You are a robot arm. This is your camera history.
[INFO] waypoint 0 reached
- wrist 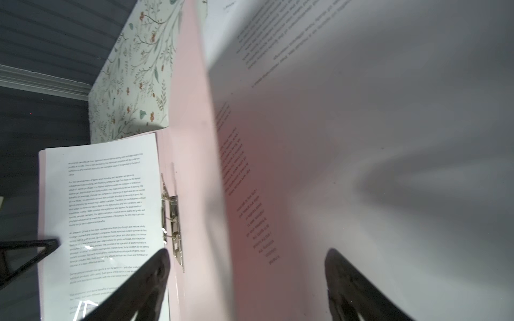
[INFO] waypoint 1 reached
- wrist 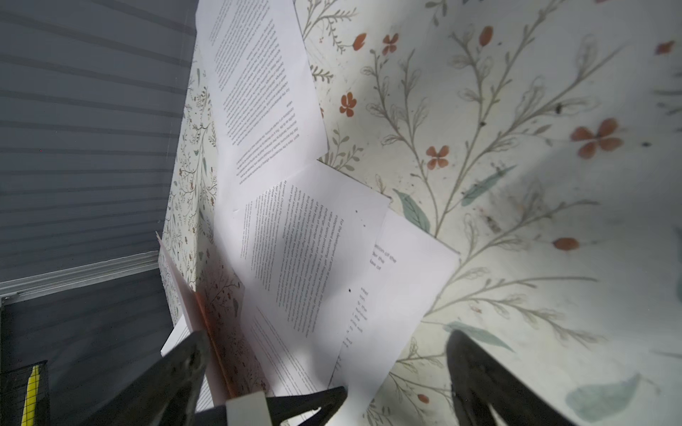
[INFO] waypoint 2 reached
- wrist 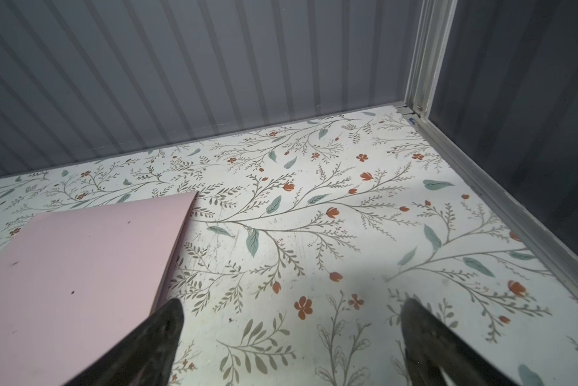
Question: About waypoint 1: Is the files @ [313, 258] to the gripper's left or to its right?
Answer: Left.

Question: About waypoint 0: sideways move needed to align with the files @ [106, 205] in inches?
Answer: Left 9.8 inches.

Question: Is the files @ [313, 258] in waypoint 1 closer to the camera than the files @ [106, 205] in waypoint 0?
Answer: Yes.

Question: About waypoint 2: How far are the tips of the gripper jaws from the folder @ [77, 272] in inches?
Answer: 12.1 inches.

